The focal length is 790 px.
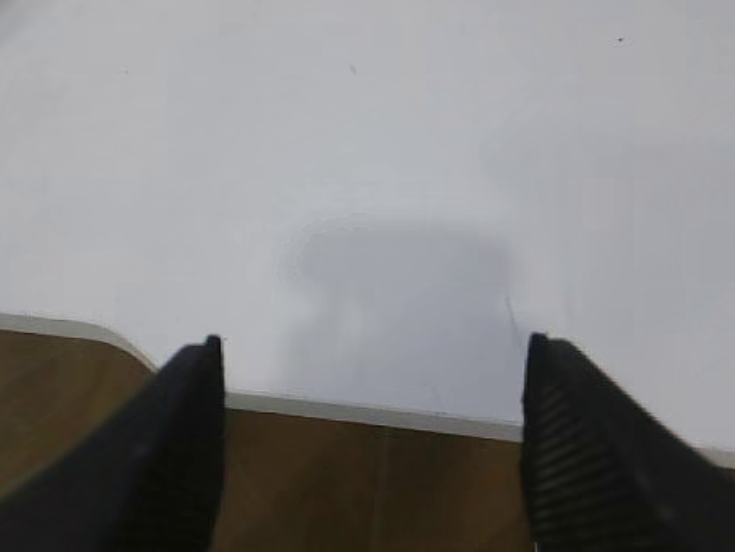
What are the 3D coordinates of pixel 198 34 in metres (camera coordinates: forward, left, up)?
(0.458, 0.098, 0.140)

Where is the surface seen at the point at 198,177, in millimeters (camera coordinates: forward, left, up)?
(403, 86, 50)

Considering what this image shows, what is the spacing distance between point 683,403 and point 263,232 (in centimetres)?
20.3

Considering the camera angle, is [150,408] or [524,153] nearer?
[150,408]

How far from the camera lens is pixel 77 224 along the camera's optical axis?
38.7 cm

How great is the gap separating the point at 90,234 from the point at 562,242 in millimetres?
227

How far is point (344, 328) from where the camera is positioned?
35.8 centimetres

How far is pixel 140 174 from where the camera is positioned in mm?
404

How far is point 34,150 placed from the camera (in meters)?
0.412

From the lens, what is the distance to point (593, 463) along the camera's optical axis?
0.301ft

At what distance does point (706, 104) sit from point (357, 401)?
25.5 cm

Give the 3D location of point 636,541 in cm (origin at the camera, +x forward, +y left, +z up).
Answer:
(7.9, -2.6, -2.6)

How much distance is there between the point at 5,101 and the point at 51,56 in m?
0.039

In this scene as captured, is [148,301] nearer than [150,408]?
No

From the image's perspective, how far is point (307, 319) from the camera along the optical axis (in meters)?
0.361

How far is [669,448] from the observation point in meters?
0.088

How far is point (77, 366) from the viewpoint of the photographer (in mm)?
1336

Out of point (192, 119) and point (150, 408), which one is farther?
point (192, 119)

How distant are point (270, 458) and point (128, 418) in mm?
1166

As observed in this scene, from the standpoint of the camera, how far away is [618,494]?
0.275ft

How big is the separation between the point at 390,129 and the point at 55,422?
1.036m
